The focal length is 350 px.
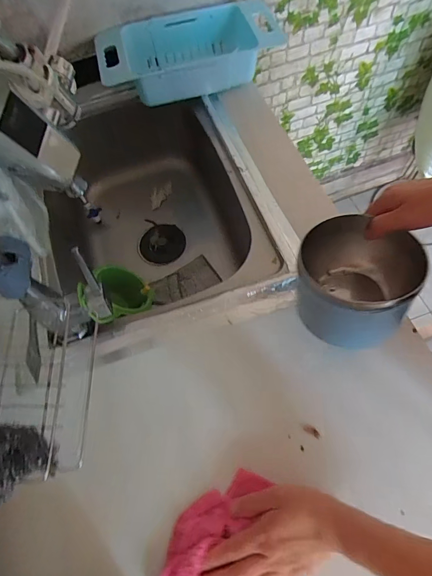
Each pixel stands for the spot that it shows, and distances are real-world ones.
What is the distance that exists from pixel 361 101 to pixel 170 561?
1.317m

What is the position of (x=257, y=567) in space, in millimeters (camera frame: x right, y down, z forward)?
(42, 280, 352)

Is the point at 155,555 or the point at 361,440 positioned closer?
the point at 155,555

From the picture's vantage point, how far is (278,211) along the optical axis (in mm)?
588

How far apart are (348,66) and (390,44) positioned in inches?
5.00

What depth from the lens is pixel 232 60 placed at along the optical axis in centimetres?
67.1

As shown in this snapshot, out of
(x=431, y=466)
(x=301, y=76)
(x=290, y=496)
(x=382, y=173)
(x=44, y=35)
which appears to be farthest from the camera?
(x=382, y=173)

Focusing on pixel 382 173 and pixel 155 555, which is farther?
pixel 382 173

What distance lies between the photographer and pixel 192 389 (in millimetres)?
462

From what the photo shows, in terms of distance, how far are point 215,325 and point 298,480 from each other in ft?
0.717

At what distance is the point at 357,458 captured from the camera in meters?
0.421

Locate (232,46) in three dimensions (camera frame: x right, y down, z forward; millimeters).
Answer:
(39, -575, 837)

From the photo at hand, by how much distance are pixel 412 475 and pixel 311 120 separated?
1.076 metres

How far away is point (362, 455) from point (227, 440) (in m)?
0.163

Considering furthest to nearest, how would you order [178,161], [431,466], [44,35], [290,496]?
[178,161]
[44,35]
[431,466]
[290,496]

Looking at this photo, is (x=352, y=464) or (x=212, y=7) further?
(x=212, y=7)

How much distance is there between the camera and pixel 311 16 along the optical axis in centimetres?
87.7

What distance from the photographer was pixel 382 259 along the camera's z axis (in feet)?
1.298

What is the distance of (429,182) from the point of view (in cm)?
37.6

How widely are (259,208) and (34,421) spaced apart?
17.46 inches

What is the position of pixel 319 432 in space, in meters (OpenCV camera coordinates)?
(0.128, 0.179, 0.435)

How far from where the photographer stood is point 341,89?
3.593 ft

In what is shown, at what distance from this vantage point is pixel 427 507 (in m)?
0.393
